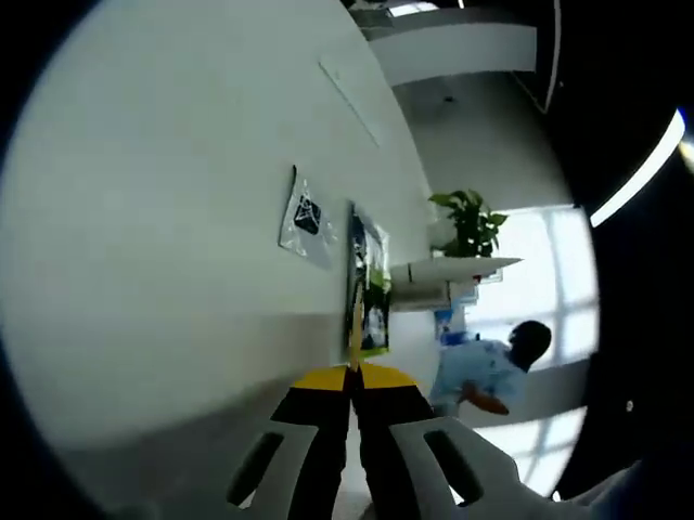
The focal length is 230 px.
**Question:** the spot at pixel column 171, row 139 vs the seated person located at column 488, row 368, which is further away
(A) the spot at pixel column 171, row 139
(B) the seated person located at column 488, row 368
**Answer:** (B)

**Question:** Tell me the distance from the viewpoint to the spot at pixel column 486, row 336.
(A) 194 centimetres
(B) 40 centimetres
(C) 88 centimetres
**Answer:** (A)

**Question:** Please identify which of the potted plant located at column 472, row 217 and the spot at pixel column 282, row 164 is nearest the camera.
(A) the spot at pixel column 282, row 164
(B) the potted plant located at column 472, row 217
**Answer:** (A)

